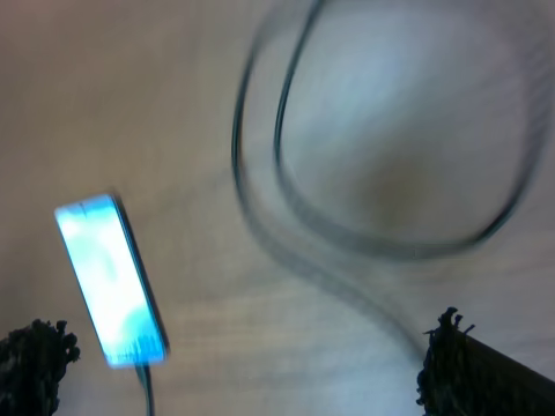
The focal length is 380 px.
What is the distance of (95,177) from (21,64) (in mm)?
133

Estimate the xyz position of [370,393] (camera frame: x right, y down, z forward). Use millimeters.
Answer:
(77, 155, 320)

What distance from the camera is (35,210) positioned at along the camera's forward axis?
369 mm

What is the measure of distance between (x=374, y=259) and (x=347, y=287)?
32 millimetres

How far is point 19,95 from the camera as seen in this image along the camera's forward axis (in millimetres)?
349

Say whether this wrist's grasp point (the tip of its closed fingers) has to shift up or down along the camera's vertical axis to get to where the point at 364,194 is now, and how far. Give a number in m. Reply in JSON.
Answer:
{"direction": "up", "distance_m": 0.045}

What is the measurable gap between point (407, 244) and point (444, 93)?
111mm

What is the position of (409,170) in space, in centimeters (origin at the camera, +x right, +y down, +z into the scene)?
(9.6, -2.7, 28.2)

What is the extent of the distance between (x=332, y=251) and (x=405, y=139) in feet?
0.332

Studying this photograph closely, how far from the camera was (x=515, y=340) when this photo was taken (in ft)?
0.940

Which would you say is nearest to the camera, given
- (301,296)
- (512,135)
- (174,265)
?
(512,135)

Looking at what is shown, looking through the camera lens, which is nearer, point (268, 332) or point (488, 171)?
point (488, 171)

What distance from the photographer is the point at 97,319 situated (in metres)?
0.366

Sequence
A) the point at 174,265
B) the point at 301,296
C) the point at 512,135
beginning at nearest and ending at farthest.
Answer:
the point at 512,135, the point at 301,296, the point at 174,265

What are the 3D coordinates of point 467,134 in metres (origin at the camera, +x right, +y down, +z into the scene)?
(0.131, -0.051, 0.269)

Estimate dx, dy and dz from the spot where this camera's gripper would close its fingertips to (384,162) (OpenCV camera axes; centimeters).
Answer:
(8.6, -6.8, 19.0)

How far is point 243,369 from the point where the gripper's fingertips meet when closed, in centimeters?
27.6

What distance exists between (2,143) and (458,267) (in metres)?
0.438

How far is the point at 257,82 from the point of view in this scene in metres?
0.295

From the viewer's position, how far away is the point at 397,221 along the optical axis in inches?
11.43

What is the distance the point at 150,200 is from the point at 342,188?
17.1 centimetres

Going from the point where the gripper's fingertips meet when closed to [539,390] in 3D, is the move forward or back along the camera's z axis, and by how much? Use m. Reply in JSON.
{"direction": "back", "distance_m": 0.028}

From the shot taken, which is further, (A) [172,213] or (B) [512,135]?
(A) [172,213]

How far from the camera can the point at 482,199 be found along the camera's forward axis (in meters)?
0.274

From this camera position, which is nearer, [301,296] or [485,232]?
[485,232]

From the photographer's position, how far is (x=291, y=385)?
1.102 feet

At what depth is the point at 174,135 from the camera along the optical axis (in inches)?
12.56
